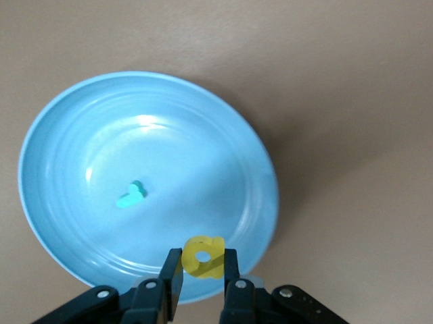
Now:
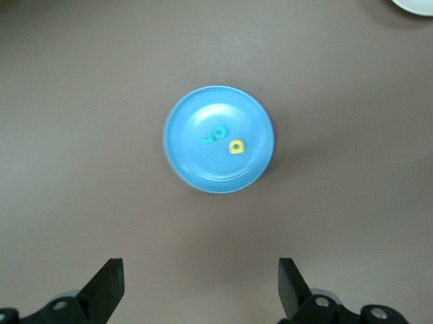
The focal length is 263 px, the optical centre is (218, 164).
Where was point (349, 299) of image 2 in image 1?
out of view
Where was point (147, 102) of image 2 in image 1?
out of view
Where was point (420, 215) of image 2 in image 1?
out of view
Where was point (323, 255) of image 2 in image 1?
out of view
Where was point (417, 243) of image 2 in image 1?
out of view
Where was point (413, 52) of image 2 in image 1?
out of view
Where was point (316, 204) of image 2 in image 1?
[380, 287]
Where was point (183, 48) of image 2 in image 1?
out of view
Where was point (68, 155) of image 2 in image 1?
out of view
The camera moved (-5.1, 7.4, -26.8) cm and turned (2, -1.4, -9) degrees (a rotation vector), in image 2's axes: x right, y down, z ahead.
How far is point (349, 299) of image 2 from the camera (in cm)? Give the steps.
Match in image 1: out of view, so can't triangulate
Estimated depth ≈ 56.6 cm
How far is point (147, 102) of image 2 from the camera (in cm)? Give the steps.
Match in image 1: out of view, so can't triangulate
Estimated depth ≈ 48.6 cm
